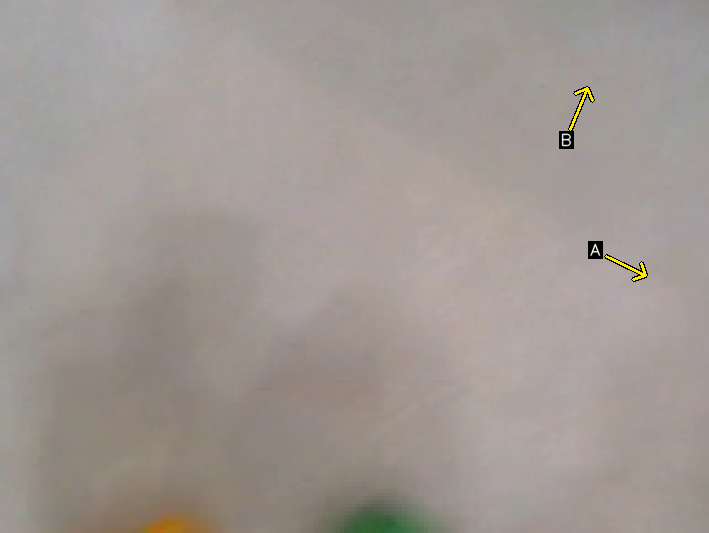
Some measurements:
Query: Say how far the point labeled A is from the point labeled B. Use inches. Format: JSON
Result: {"result_in": 1.8}
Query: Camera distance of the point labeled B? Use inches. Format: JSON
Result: {"result_in": 6.8}
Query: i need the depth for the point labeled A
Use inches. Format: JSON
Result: {"result_in": 6.9}
